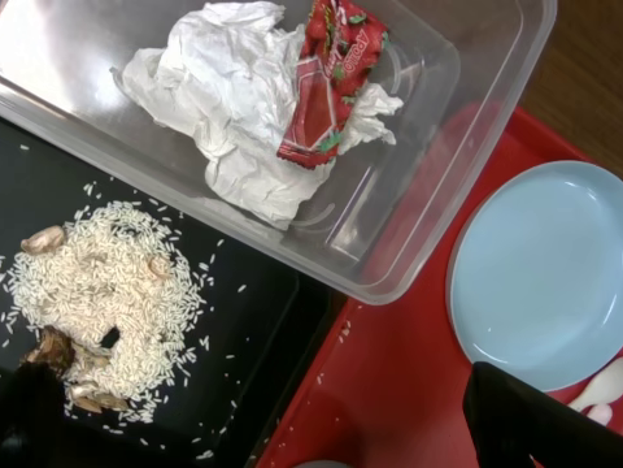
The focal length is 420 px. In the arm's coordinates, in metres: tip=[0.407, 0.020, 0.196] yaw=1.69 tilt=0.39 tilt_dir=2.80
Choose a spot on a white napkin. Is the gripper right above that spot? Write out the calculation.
White napkin: at (213, 89)
Where the gripper would land: (211, 253)
Offset right in the picture ≈ 0.001 m
Offset up in the picture ≈ 0.106 m
Picture right, in the arm's axes = (cos(yaw), sin(yaw)) = (cos(1.69), sin(1.69)) = (-0.119, 0.993)
Picture up, in the arm's axes = (-sin(yaw), cos(yaw)) = (-0.993, -0.119)
Move = offset right × picture right + offset up × picture up = 0.001 × (-0.119, 0.993) + 0.106 × (-0.993, -0.119) = (-0.105, -0.012) m
Target = tip + move = (0.407, 0.020) + (-0.105, -0.012) = (0.302, 0.008) m
Length of the move = √((-0.105)² + (-0.012)²) = 0.106 m
Lined up (within 0.02 m)? 0.106 ≥ 0.02, so no
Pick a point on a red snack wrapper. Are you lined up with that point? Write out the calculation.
Red snack wrapper: at (345, 40)
Where the gripper would land: (211, 253)
Offset right in the picture ≈ 0.085 m
Offset up in the picture ≈ 0.140 m
Picture right, in the arm's axes = (cos(yaw), sin(yaw)) = (cos(1.69), sin(1.69)) = (-0.119, 0.993)
Picture up, in the arm's axes = (-sin(yaw), cos(yaw)) = (-0.993, -0.119)
Move = offset right × picture right + offset up × picture up = 0.085 × (-0.119, 0.993) + 0.140 × (-0.993, -0.119) = (-0.149, 0.068) m
Target = tip + move = (0.407, 0.020) + (-0.149, 0.068) = (0.258, 0.088) m
Length of the move = √((-0.149)² + 0.068²) = 0.164 m
Lined up (within 0.02 m)? 0.164 ≥ 0.02, so no
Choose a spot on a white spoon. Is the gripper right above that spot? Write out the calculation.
White spoon: at (608, 385)
Where the gripper would land: (211, 253)
Offset right in the picture ≈ 0.344 m
Offset up in the picture ≈ -0.124 m
Picture right, in the arm's axes = (cos(yaw), sin(yaw)) = (cos(1.69), sin(1.69)) = (-0.119, 0.993)
Picture up, in the arm's axes = (-sin(yaw), cos(yaw)) = (-0.993, -0.119)
Move = offset right × picture right + offset up × picture up = 0.344 × (-0.119, 0.993) + (-0.124) × (-0.993, -0.119) = (0.082, 0.356) m
Target = tip + move = (0.407, 0.020) + (0.082, 0.356) = (0.489, 0.376) m
Length of the move = √(0.082² + 0.356²) = 0.365 m
Lined up (within 0.02 m)? 0.365 ≥ 0.02, so no
